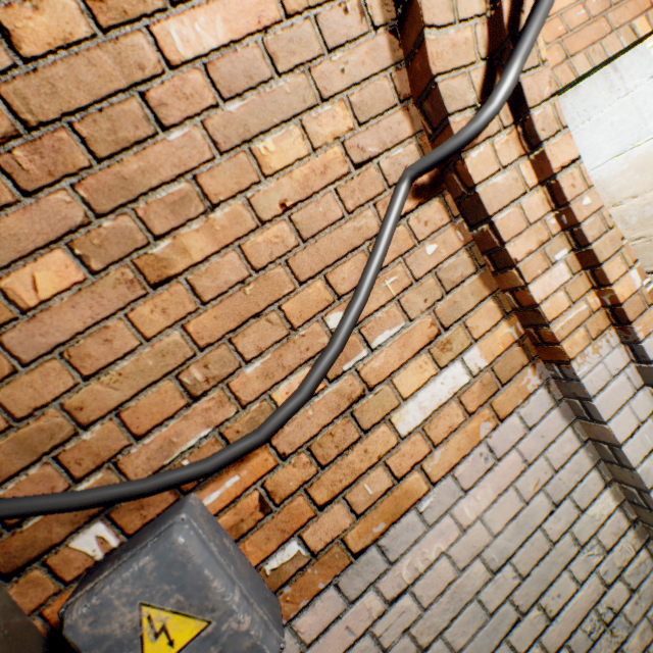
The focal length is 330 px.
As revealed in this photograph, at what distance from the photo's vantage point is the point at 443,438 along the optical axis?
40.6 inches

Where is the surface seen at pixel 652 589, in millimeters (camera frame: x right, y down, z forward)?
(1201, 968, 1203)

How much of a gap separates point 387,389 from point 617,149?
2787 mm

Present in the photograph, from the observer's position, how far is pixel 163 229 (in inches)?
30.6

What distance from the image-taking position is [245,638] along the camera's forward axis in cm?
70

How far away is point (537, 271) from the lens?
3.31 ft

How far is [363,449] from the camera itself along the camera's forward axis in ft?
3.16

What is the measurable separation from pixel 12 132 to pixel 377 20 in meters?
0.90

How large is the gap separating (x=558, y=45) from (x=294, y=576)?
7.47 ft

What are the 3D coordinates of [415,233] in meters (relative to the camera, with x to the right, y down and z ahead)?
(0.27, -0.29, 1.00)

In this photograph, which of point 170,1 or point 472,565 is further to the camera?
point 472,565

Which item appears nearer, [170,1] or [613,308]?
[170,1]

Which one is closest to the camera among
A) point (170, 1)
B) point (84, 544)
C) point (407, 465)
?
point (170, 1)

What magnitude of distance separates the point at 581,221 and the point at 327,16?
91cm

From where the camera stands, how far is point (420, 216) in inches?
39.7

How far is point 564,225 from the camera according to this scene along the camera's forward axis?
3.34 ft

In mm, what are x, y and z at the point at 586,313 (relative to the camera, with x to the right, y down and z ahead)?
(842, -41, 1059)

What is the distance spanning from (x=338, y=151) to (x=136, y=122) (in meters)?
0.49

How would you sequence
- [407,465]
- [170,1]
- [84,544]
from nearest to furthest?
[170,1] → [84,544] → [407,465]

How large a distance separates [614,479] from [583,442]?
0.63 ft

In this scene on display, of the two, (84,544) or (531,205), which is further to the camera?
(531,205)

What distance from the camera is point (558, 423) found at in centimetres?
115

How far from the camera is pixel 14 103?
2.06 feet
